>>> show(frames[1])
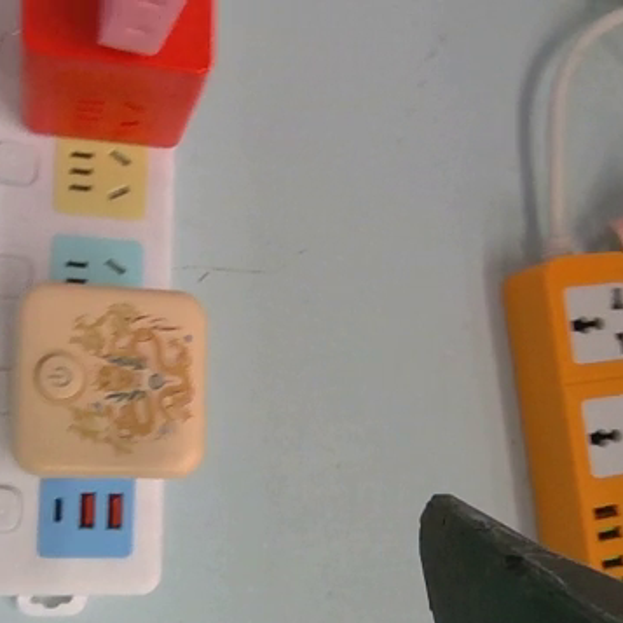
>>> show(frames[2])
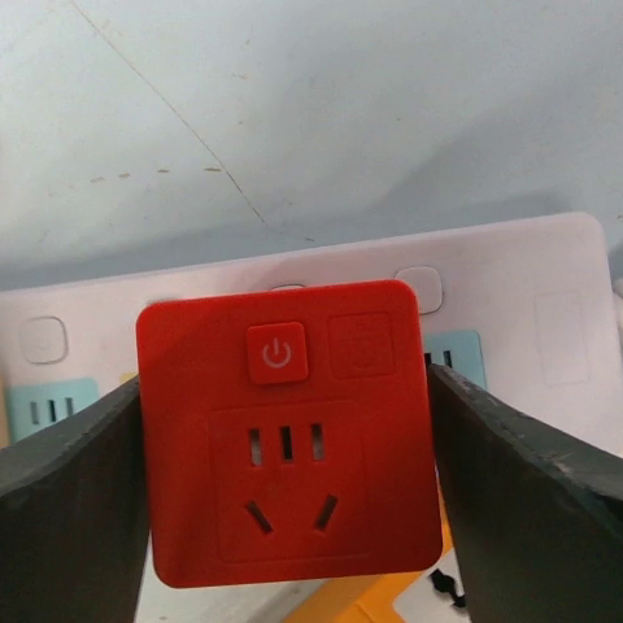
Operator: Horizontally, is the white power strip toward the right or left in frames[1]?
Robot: left
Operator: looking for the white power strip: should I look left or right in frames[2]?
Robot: right
